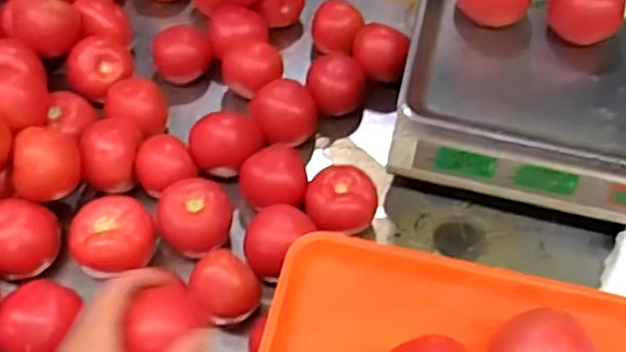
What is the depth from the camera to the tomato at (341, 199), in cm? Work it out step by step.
Opposite edges: (304, 202), (379, 202)
Physical size across the line of sight ≈ 7.6 cm
Size in pixels = 379 − 304 = 75 px
Focal length ≈ 650 px
Depth = focal length × physical size ÷ size in pixels = 650 × 7.6 ÷ 75 = 65.9 cm
